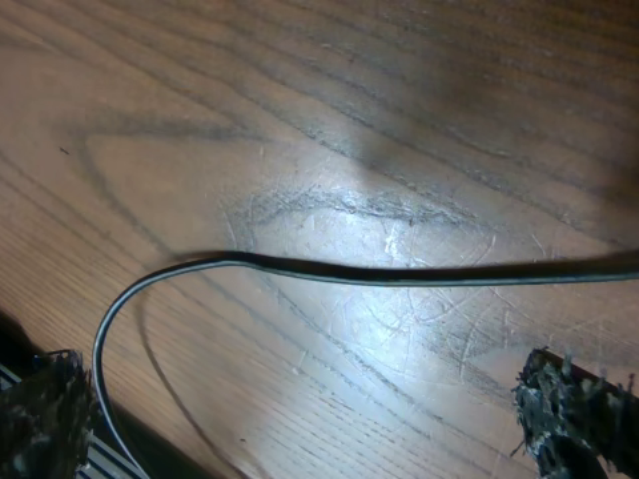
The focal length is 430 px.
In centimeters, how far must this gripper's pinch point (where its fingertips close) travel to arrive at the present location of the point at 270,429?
13.4

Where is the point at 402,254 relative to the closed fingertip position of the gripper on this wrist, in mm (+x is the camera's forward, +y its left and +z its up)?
(58, -35, 29)

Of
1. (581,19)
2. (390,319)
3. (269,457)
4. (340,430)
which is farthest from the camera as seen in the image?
(269,457)

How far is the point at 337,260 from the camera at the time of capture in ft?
0.54

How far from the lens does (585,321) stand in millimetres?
137

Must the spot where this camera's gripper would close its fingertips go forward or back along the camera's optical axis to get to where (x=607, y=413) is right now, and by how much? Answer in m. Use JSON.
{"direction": "back", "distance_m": 0.022}

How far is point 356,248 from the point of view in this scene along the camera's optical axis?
0.523 ft

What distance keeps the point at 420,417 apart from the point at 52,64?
0.22 metres

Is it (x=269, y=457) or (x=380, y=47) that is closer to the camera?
(x=380, y=47)

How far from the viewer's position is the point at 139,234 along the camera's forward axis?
20.4 centimetres

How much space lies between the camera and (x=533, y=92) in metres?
0.12

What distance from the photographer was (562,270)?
13.4cm

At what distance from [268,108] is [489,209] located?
0.269ft

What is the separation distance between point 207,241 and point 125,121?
6.3cm

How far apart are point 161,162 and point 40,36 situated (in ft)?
0.27

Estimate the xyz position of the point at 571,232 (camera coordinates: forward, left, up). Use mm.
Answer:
(130, -73, 2)

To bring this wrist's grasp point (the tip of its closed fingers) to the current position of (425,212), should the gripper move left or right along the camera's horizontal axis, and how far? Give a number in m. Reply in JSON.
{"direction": "right", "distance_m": 0.040}

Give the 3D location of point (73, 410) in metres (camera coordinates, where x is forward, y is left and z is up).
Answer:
(0.087, 0.052, -0.036)

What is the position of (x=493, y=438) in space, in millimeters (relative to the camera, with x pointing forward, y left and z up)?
(164, -64, -74)

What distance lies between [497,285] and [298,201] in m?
0.07

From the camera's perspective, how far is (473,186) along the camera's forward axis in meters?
0.14

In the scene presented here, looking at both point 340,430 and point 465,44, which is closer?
point 465,44

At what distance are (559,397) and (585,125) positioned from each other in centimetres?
7.7

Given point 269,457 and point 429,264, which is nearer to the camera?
point 429,264

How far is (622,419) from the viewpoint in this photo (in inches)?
2.76

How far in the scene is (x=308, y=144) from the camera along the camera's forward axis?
153mm

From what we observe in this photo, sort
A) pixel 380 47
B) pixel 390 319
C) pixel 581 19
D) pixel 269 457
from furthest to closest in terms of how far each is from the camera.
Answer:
pixel 269 457 > pixel 390 319 > pixel 380 47 > pixel 581 19
